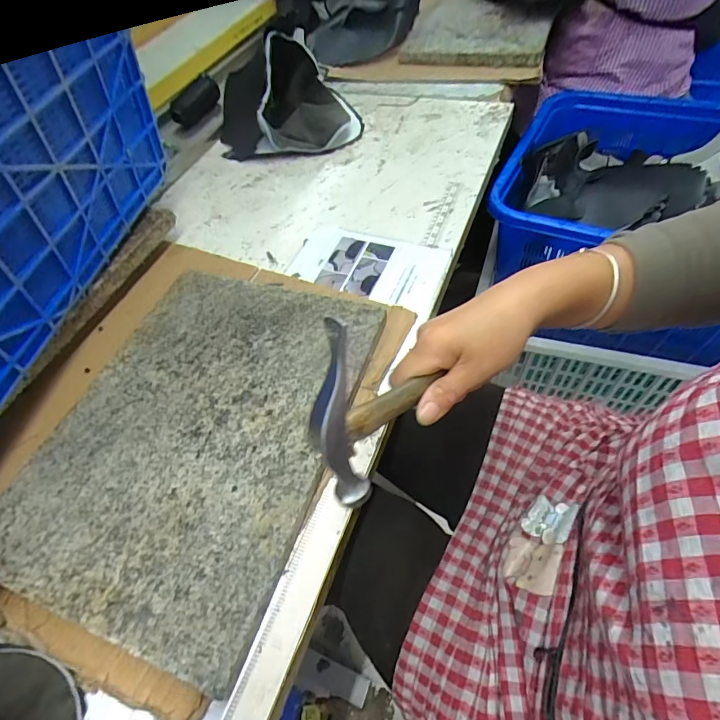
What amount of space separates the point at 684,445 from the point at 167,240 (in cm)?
69.7

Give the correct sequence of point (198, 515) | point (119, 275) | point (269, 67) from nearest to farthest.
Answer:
1. point (198, 515)
2. point (119, 275)
3. point (269, 67)

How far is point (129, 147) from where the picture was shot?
56.5 centimetres

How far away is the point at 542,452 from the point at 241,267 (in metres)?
0.474

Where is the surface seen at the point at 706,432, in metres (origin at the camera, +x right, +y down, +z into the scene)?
(0.170, 0.036, 0.208)

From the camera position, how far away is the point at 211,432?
1.406ft

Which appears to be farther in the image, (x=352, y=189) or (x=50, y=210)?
(x=352, y=189)

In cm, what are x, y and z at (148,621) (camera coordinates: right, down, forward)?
(-17.1, 21.2, 33.1)

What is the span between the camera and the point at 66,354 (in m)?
0.542

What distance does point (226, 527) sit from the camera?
370 millimetres

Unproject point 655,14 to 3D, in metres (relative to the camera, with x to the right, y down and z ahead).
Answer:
(0.690, -0.806, 1.014)

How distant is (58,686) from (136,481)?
0.538ft

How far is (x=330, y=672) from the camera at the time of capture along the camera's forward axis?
851mm

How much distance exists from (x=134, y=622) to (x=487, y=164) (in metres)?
0.778

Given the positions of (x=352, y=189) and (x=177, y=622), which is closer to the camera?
(x=177, y=622)

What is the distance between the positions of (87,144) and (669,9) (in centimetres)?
126.8

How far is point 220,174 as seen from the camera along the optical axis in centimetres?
75.9

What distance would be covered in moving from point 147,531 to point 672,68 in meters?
1.488

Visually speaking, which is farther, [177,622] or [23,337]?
[23,337]

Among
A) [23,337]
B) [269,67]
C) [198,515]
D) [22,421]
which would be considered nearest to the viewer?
[198,515]

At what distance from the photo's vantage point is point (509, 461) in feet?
1.536

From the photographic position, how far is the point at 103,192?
0.533 meters

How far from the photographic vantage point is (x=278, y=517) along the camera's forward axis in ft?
1.216
